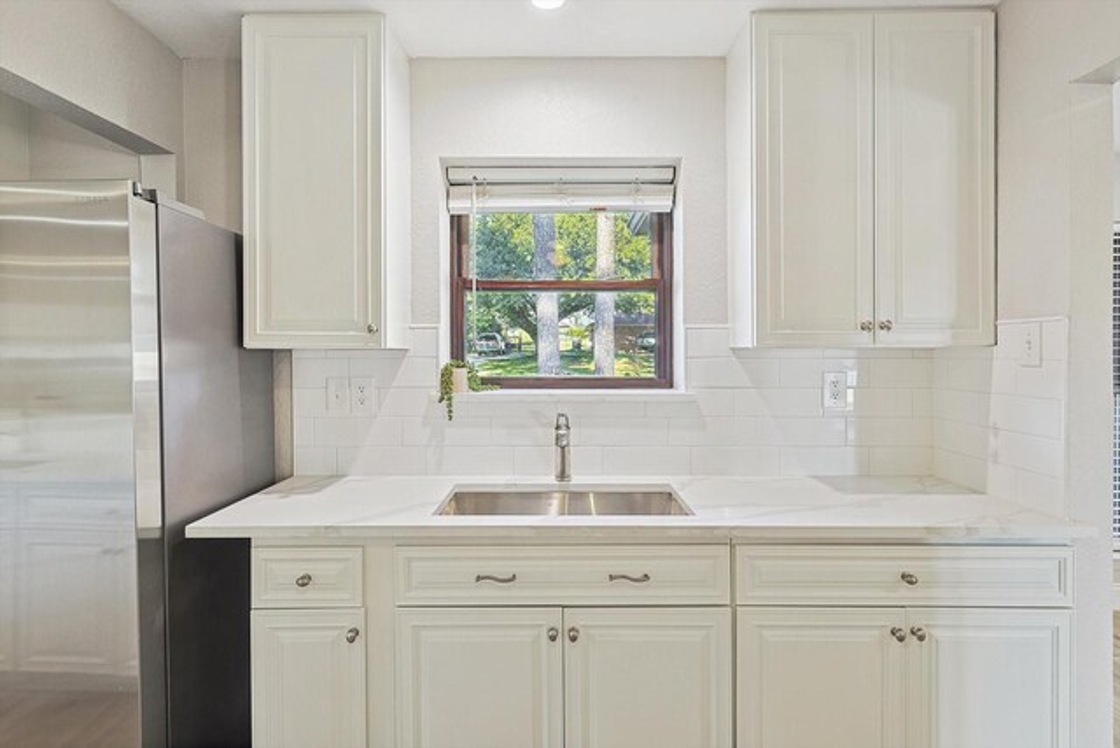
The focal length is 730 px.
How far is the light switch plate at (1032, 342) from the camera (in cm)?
200.2
